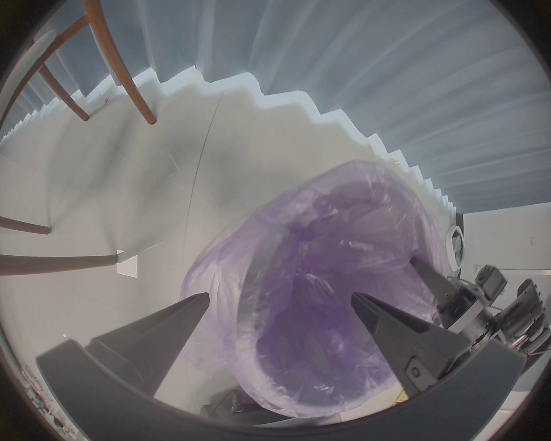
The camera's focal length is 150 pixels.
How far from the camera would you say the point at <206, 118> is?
About 39.8cm.
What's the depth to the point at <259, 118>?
About 45.0cm.
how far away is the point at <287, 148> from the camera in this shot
About 47.1cm.
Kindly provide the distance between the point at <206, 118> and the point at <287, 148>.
About 27.8cm.
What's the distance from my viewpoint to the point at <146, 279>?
About 32.4cm.
